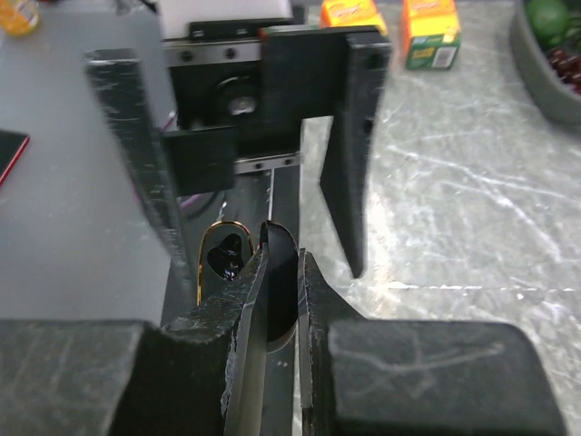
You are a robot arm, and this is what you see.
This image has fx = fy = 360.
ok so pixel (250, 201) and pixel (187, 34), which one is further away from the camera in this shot pixel (250, 201)
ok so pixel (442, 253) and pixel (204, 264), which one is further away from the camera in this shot pixel (442, 253)
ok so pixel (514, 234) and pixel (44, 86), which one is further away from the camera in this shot pixel (44, 86)
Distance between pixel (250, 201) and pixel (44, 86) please about 16.5 inches
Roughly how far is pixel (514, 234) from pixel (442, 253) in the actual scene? about 3.7 inches
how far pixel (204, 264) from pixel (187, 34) about 4.1 inches
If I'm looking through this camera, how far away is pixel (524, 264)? about 16.5 inches
